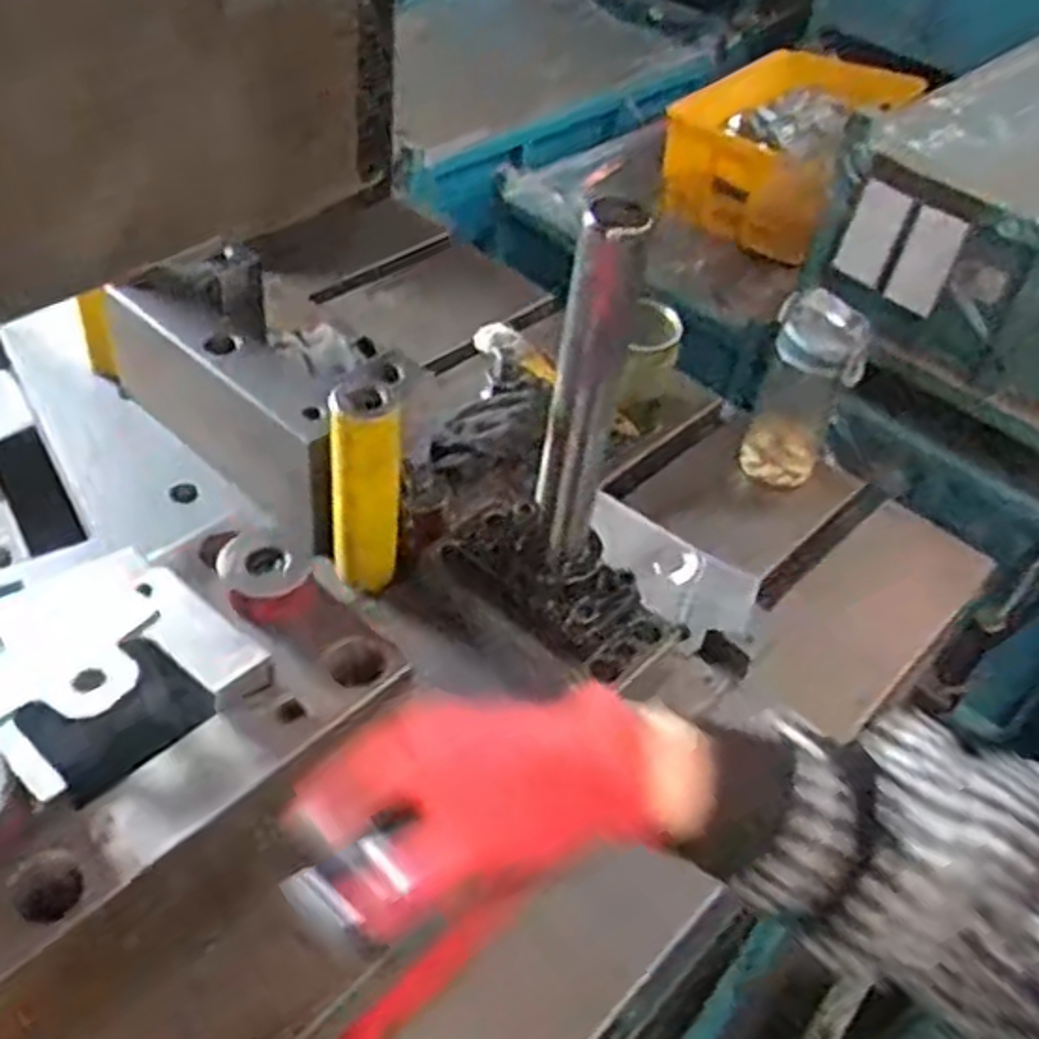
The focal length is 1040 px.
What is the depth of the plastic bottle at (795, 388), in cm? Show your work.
Endpoints: (835, 296), (777, 489)
Actual span ≈ 18.3 cm
Span in the image = √((835 − 777)² + (489 − 296)²) = 202 px
Distance = focal length × actual span / span in the image = 1040 × 18.3 / 202 = 94.2 cm
